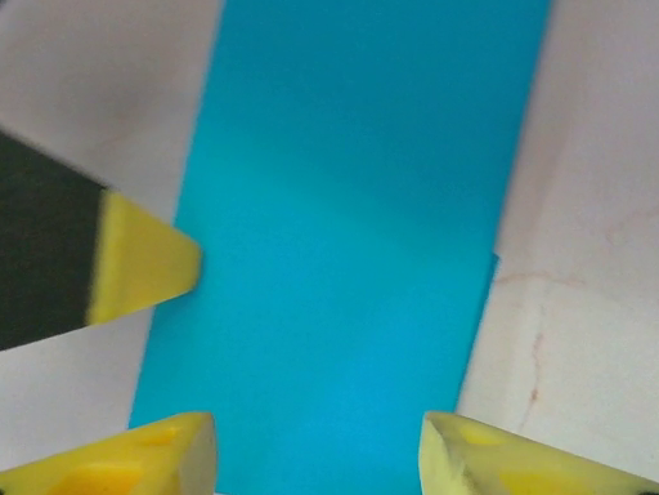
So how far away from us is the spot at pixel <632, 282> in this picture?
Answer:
0.141 metres, roughly.
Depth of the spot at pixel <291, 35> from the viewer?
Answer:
Around 0.171 metres.
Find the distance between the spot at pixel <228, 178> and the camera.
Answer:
Maybe 0.166 metres.
